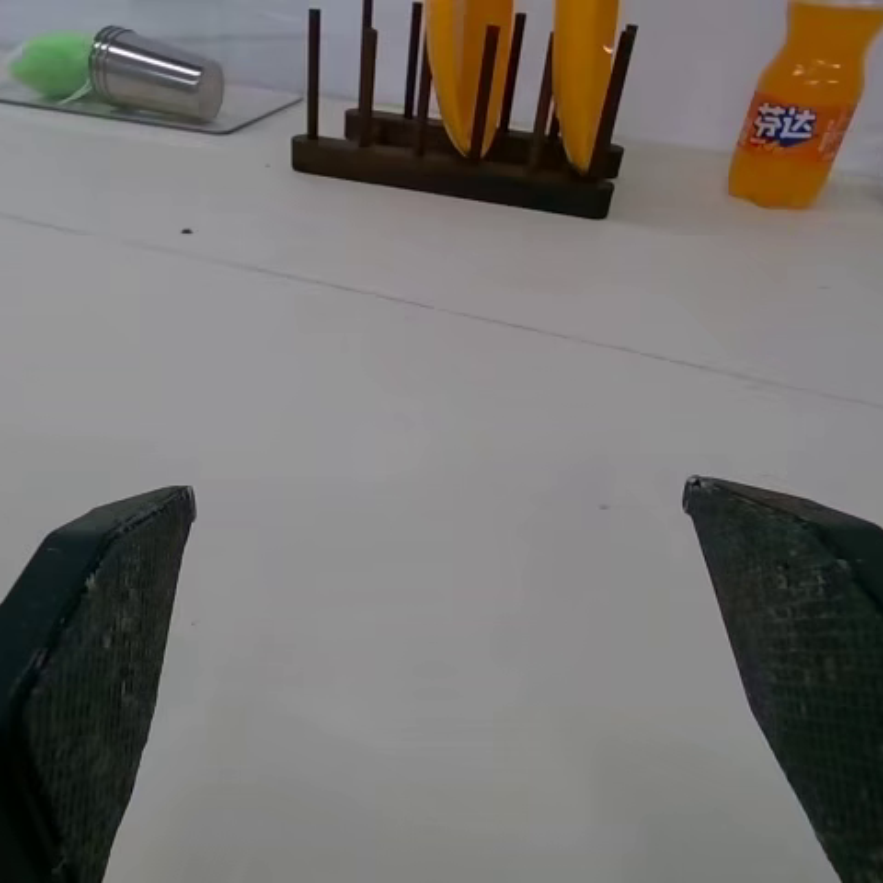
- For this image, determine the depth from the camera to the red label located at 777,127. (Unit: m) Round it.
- The depth is 0.44 m.
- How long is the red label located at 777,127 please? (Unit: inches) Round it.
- I'd guess 2 in.
